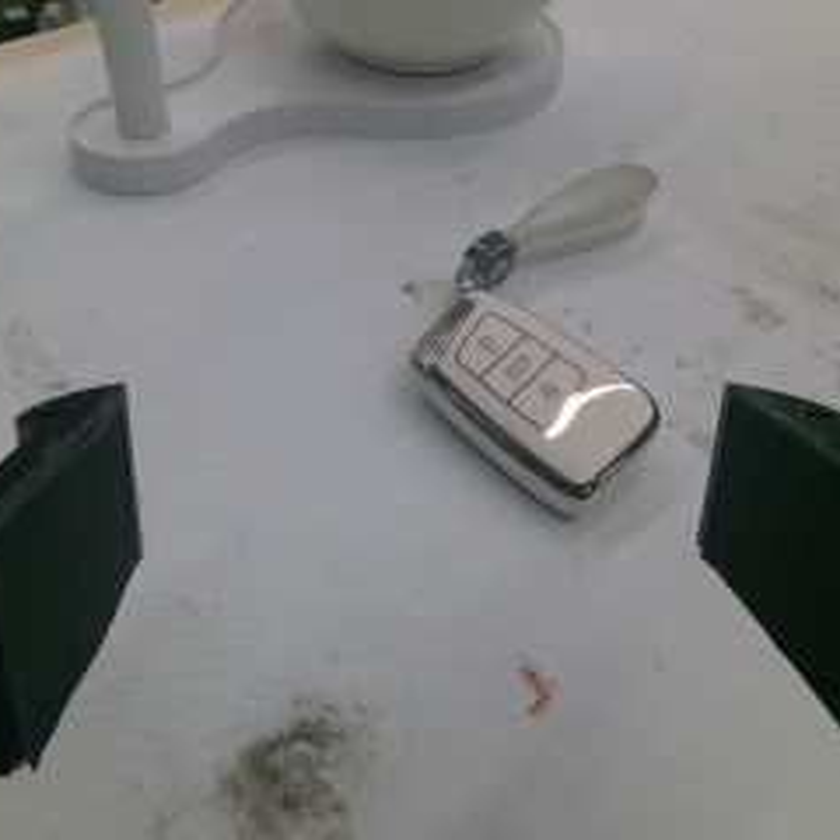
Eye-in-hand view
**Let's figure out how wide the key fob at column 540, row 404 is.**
0.039 meters wide.

